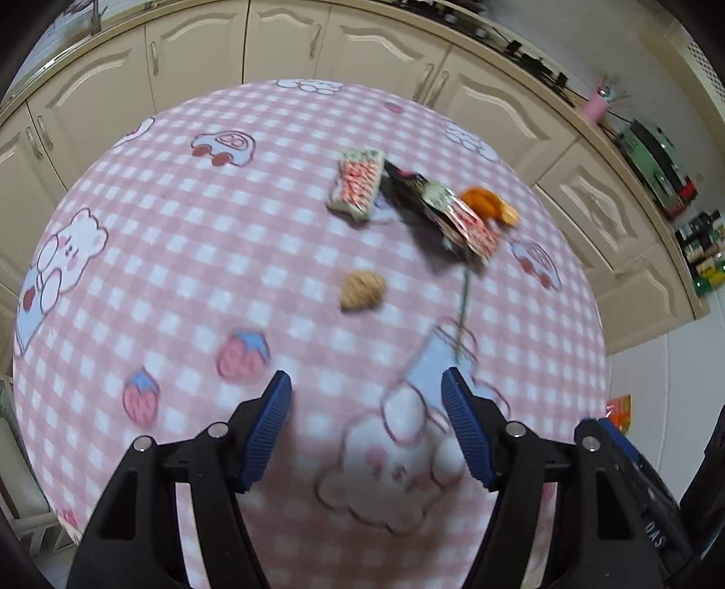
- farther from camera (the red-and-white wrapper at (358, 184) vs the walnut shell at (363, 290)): The red-and-white wrapper.
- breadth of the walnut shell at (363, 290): 0.025 metres.
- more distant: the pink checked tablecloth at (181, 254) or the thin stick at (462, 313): The thin stick.
